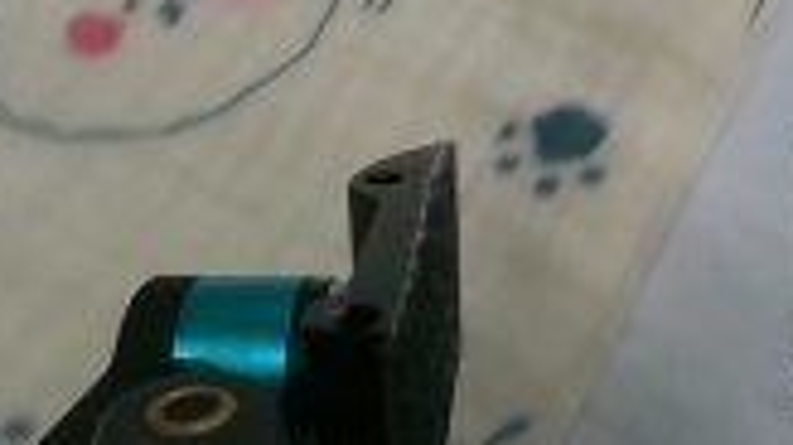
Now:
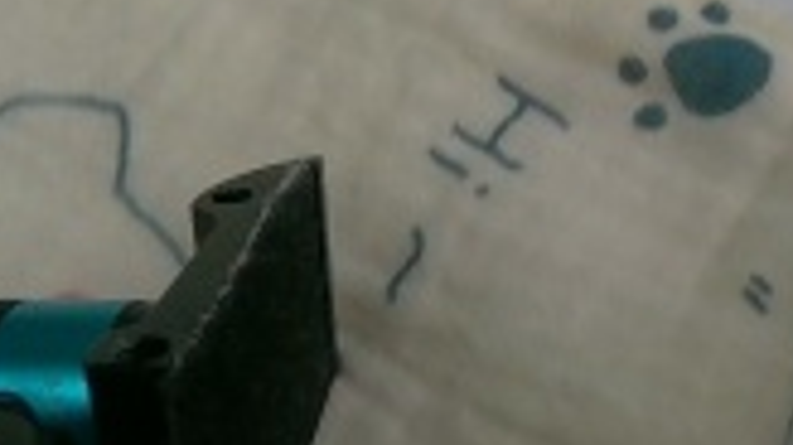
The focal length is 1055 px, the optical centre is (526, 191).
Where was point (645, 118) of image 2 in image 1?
out of view
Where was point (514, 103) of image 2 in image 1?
out of view
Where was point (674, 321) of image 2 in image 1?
out of view
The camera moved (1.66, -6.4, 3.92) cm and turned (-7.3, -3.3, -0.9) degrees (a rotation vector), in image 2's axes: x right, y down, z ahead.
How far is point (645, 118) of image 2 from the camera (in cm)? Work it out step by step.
In image 1: out of view, so can't triangulate
Depth ≈ 11.7 cm
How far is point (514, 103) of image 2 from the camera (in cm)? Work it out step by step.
In image 1: out of view, so can't triangulate
Depth ≈ 11.8 cm
